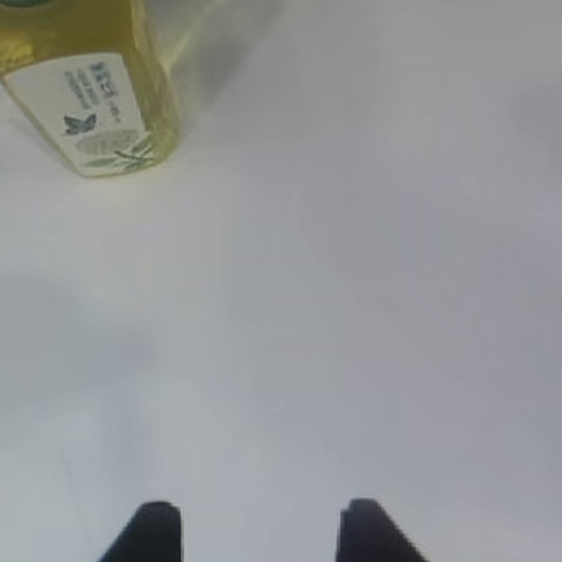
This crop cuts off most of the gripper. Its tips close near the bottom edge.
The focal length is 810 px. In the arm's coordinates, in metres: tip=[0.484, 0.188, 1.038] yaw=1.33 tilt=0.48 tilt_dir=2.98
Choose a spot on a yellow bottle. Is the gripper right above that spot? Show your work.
Yellow bottle: at (66, 41)
Going straight down, the gripper lands at: (274, 476)
Gap right in the picture ≈ -0.072 m
Gap up in the picture ≈ 0.154 m
Picture right, in the arm's axes = (cos(yaw), sin(yaw)) = (cos(1.33), sin(1.33)) = (0.238, 0.971)
Picture up, in the arm's axes = (-sin(yaw), cos(yaw)) = (-0.971, 0.238)
Move = gap right * picture right + gap up * picture up = -0.072 * (0.238, 0.971) + 0.154 * (-0.971, 0.238) = (-0.167, -0.033) m
New position = tip + move = (0.484, 0.188) + (-0.167, -0.033) = (0.317, 0.155) m
Distance to move = sqrt((-0.167)^2 + (-0.033)^2) = 0.170 m
Lined up (within 0.02 m)? 0.170 >= 0.02, so no
